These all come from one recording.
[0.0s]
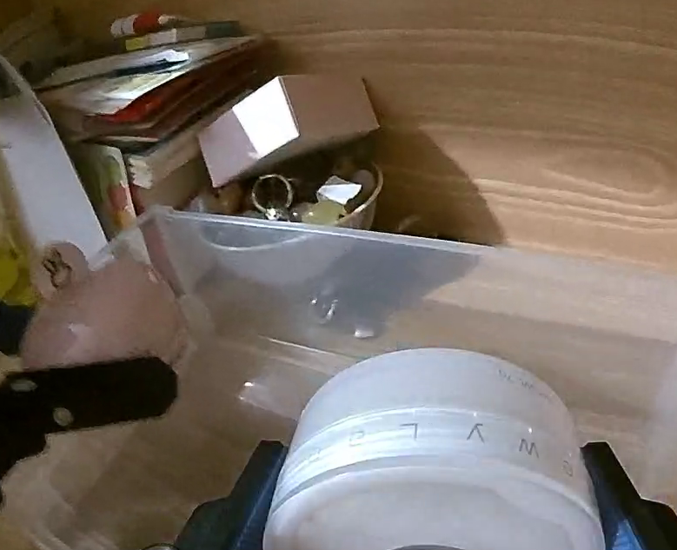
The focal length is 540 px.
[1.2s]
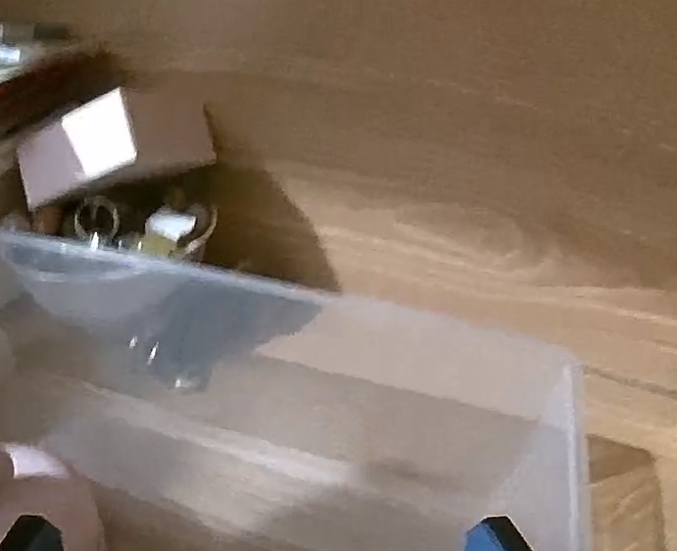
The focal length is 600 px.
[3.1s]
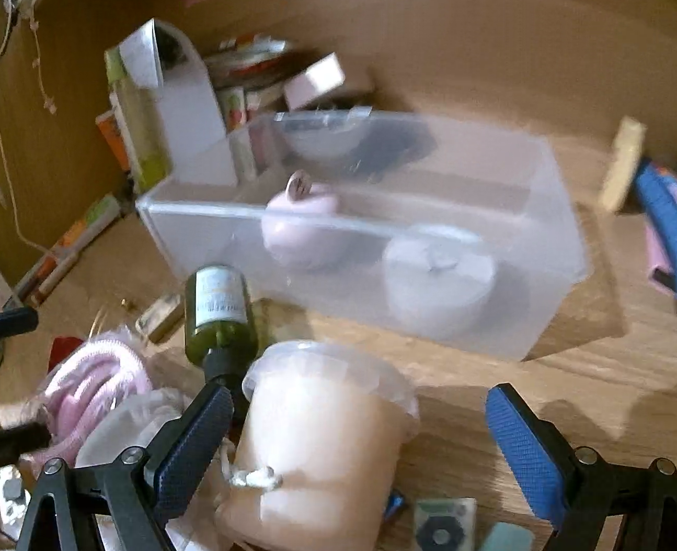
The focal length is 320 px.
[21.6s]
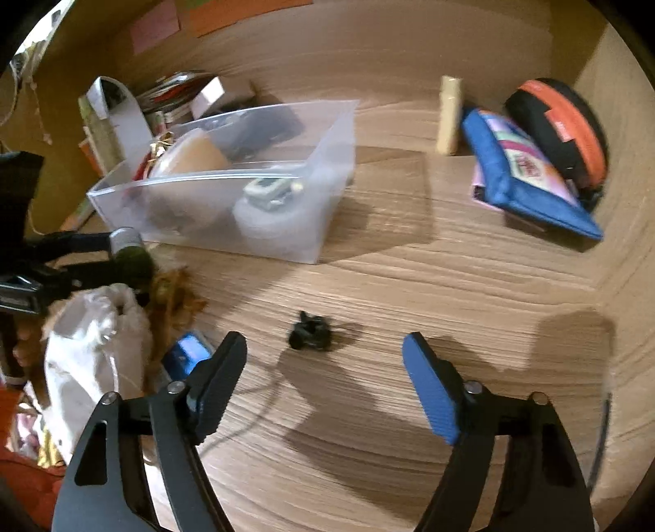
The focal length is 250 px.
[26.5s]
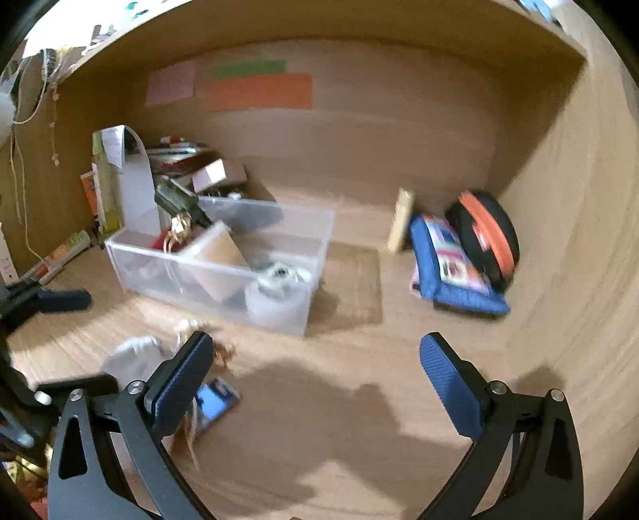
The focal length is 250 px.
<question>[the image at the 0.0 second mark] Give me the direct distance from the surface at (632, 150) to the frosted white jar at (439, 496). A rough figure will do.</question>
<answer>About 9 inches, straight-line.</answer>
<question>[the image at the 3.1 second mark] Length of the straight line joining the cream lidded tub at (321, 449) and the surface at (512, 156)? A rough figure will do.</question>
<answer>My estimate is 10 inches.</answer>
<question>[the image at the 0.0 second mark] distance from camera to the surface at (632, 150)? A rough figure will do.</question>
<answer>9 inches from the camera.</answer>
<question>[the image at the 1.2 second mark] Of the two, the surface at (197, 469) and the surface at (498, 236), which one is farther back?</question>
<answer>The surface at (498, 236) is farther.</answer>
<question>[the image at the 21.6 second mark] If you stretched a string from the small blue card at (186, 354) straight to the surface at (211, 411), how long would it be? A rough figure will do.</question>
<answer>Best guess: 3 inches.</answer>
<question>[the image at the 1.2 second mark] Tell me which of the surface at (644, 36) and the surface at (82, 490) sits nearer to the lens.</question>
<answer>I'd say the surface at (82, 490).</answer>
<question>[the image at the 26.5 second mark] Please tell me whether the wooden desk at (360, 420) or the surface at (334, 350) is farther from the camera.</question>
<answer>Farther: the surface at (334, 350)</answer>
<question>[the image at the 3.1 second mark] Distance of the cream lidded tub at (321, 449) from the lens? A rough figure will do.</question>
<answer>Depth: 3 inches.</answer>
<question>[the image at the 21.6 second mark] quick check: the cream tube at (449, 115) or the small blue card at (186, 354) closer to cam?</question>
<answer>The small blue card.</answer>
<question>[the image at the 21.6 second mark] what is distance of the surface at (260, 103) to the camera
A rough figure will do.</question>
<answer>About 13 inches.</answer>
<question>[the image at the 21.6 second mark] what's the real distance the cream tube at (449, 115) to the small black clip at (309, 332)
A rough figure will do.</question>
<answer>Close to 11 inches.</answer>
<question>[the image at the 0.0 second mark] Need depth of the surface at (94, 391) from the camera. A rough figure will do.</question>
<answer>5 inches.</answer>
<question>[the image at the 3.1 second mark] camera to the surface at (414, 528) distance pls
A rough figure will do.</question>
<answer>I'd estimate 4 inches.</answer>
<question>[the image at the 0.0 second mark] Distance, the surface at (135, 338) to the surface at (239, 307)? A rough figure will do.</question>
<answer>Best guess: 5 inches.</answer>
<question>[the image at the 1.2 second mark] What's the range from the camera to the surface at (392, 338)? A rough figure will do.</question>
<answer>I'd estimate 8 inches.</answer>
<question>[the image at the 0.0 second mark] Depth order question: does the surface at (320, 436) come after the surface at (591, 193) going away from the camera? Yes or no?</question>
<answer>No.</answer>
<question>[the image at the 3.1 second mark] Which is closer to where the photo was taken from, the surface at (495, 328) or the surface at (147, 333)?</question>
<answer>The closer one is the surface at (495, 328).</answer>
